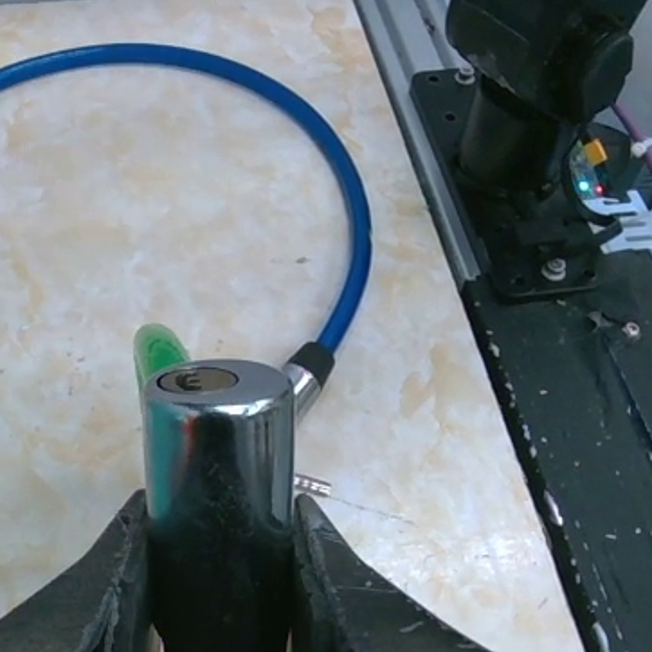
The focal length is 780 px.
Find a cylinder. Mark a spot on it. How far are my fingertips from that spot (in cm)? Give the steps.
Where the fingertips would meet: pixel (225, 515), depth ≈ 14.9 cm
Cylinder: pixel (220, 406), depth ≈ 9.9 cm
Ahead = object depth - fingertip depth = 9.9 - 14.9 = -5.0 cm
Right of the fingertips ≈ -0.1 cm
Down from the fingertips ≈ -2.0 cm
Total distance = sqrt(ahead^2 + right^2 + down^2) = sqrt((-5.0)^2 + (-0.1)^2 + (-2.0)^2) = 5.4 cm
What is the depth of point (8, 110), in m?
0.525
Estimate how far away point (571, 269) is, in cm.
43.9
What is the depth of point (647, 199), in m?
0.479
